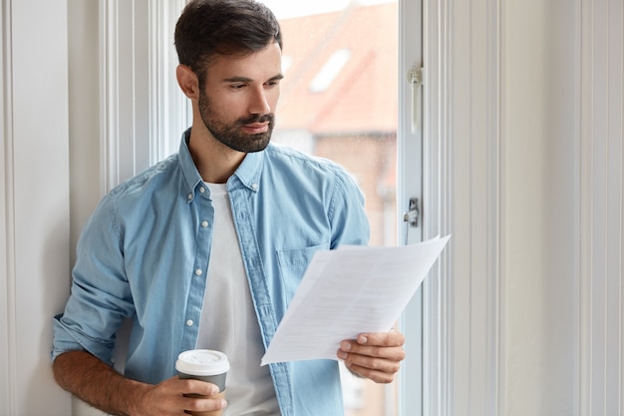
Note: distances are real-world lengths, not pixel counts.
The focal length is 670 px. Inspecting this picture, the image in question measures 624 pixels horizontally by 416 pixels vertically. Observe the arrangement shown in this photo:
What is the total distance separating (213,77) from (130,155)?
0.41 meters

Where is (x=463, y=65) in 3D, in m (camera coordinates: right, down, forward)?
(0.28, -0.26, 1.23)

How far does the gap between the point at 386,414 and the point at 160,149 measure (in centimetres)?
83

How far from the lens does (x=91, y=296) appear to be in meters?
1.44

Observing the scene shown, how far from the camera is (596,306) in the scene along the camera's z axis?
1.16m

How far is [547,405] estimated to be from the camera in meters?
1.22

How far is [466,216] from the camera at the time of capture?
124 cm

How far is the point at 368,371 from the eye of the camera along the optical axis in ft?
3.92

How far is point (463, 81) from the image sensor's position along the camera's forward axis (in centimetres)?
123

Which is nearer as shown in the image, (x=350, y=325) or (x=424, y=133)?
(x=350, y=325)

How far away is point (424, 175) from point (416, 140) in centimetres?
8

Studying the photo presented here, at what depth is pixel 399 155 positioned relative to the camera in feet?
4.70

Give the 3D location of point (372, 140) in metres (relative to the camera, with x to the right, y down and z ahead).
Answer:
(0.14, -0.15, 1.50)

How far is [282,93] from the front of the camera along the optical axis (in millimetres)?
1646

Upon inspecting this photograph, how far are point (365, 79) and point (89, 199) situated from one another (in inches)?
28.4

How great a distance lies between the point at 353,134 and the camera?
1534 mm

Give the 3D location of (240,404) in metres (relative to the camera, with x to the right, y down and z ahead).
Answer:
(-0.14, 0.40, 1.34)

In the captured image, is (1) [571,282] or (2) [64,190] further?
(2) [64,190]

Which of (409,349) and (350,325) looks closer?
(350,325)

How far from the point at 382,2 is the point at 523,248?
632mm

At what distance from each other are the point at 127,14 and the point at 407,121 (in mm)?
735
